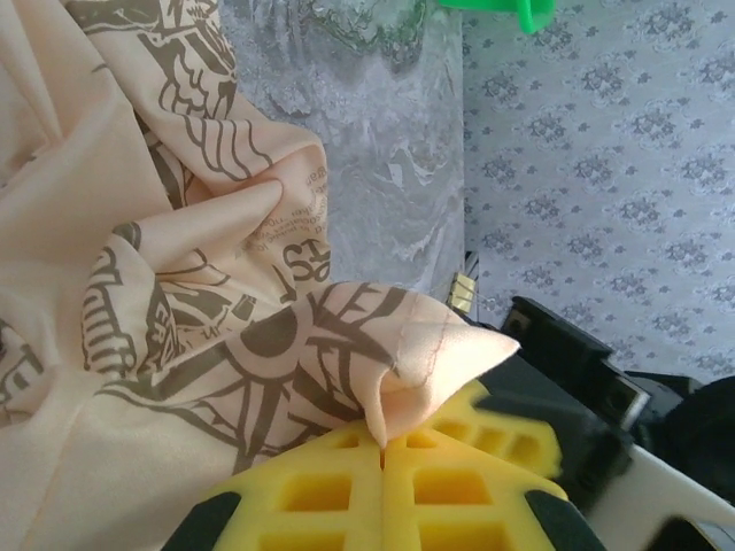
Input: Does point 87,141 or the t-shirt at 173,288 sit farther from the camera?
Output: t-shirt at 173,288
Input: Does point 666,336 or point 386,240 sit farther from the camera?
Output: point 666,336
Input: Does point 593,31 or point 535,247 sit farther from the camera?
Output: point 535,247
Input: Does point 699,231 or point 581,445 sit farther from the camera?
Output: point 699,231
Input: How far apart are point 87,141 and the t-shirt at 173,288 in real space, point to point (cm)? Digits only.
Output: 5.6
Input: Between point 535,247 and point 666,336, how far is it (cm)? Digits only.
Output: 23.7
